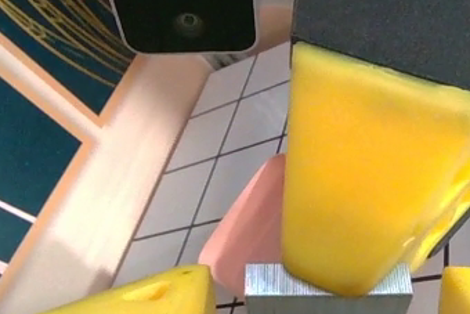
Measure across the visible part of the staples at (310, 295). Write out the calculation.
Actual size ≈ 2.7 cm
Edges: (244, 294), (410, 298)
Apparent size = √((410 - 244)² + (298 - 294)²) = 166 px
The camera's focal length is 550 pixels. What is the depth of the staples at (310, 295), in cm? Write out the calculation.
Depth = focal length · actual size / apparent size = 550 · 2.7 / 166 = 8.9 cm
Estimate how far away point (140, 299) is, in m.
0.078
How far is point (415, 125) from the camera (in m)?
0.085
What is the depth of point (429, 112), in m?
0.085
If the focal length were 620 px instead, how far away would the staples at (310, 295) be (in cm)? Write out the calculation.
Depth = focal length · actual size / apparent size = 620 · 2.7 / 166 = 10.1 cm
